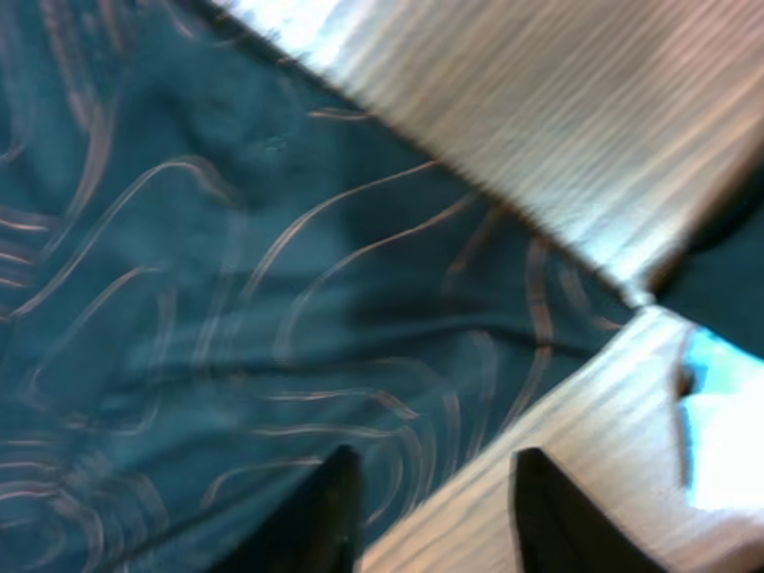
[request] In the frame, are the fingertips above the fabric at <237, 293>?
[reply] no
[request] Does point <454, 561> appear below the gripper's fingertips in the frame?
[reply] yes
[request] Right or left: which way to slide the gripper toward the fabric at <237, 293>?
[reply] left
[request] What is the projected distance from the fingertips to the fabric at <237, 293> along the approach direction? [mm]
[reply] 79
